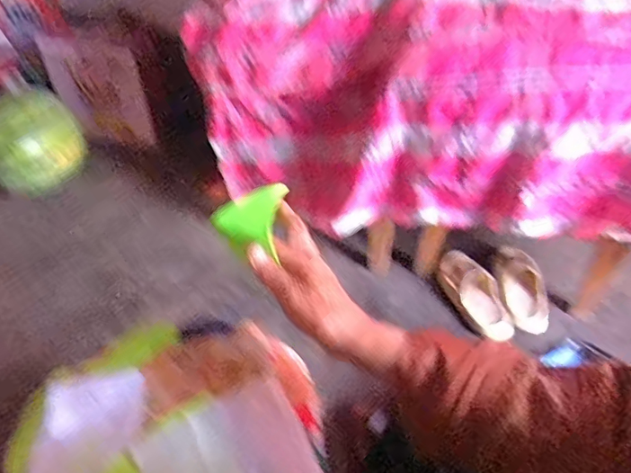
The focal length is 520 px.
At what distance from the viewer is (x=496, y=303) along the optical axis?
1.122 metres

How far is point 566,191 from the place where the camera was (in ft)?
2.600

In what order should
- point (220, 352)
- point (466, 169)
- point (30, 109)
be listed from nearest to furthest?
point (220, 352)
point (466, 169)
point (30, 109)

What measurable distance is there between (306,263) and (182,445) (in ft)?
0.668

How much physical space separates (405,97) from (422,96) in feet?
0.081

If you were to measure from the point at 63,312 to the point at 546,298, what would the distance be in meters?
1.063

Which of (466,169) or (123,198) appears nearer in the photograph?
(466,169)

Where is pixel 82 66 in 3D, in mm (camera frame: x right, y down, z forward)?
(-627, -458, 1387)

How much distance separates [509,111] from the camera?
0.747 metres

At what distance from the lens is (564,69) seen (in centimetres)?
71.1

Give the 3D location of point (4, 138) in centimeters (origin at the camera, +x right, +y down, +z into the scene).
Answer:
(-75.1, -23.8, 124.8)

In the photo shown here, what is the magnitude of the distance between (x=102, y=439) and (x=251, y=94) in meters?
0.679

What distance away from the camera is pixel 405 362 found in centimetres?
39.5

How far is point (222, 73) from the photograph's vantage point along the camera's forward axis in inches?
37.89

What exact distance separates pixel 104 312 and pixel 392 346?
2.978 ft

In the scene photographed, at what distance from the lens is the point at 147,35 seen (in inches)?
52.48

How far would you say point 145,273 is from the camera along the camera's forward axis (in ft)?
3.930

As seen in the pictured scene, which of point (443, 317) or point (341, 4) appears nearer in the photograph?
point (341, 4)

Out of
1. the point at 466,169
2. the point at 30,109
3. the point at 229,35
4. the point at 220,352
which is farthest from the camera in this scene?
the point at 30,109

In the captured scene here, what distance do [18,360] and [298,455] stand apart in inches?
34.23

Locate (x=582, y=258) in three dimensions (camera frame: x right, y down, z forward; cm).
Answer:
(57.3, 4.7, 111.0)

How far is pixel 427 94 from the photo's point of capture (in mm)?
787

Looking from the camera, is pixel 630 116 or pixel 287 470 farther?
pixel 630 116
